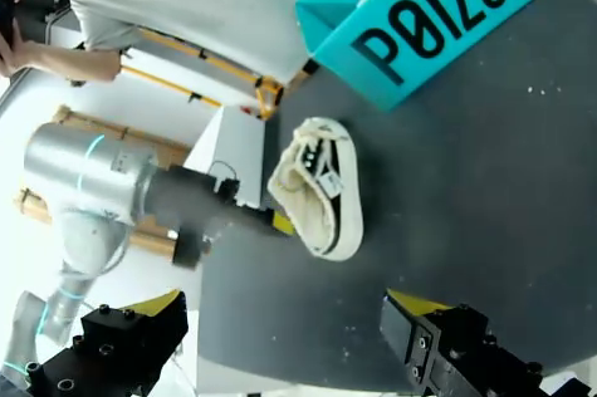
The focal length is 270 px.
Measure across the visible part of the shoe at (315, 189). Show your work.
True size ≈ 12.7 cm
Edges: (272, 194), (357, 186)
Apparent size = sqrt((357 - 272)^2 + (194 - 186)^2) = 85 px
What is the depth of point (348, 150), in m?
0.410
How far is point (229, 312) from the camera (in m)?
0.623
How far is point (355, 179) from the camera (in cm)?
39.2
